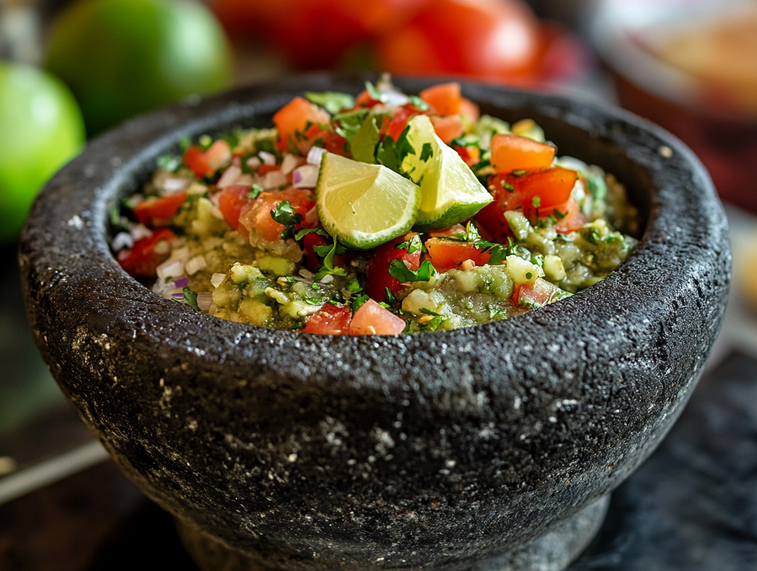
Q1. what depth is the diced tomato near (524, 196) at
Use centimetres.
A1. Maybe 31.9 cm.

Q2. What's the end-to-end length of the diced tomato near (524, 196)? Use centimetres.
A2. around 3.0 cm

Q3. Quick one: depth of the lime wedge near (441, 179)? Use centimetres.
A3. Somewhere near 30.5 cm.

